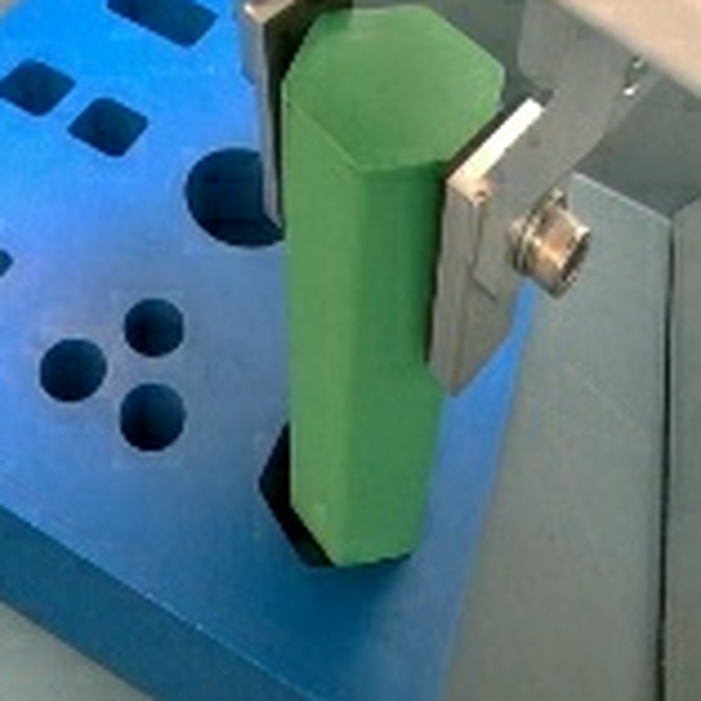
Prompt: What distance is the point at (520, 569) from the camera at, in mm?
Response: 256 mm.

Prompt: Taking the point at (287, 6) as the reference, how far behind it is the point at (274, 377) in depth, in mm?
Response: Around 88 mm, I think.

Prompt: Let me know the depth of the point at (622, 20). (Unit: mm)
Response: 74 mm or so.

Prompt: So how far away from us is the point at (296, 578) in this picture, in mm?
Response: The depth is 182 mm.

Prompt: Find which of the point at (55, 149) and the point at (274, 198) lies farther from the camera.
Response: The point at (55, 149), by depth.

